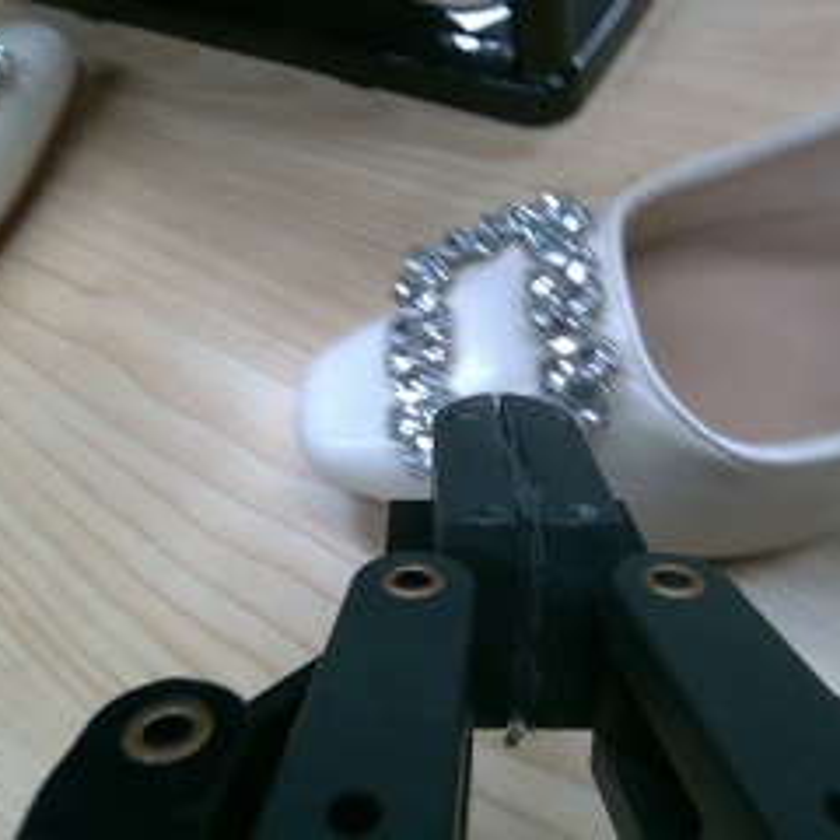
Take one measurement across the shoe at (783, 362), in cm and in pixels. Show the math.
Actual size ≈ 7.8 cm
Edge pixels: (716, 155), (836, 525)
Size in pixels = sqrt((836 - 716)^2 + (525 - 155)^2) = 389 px
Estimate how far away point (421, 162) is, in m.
0.220
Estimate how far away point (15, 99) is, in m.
0.225
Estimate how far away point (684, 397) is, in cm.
16.7
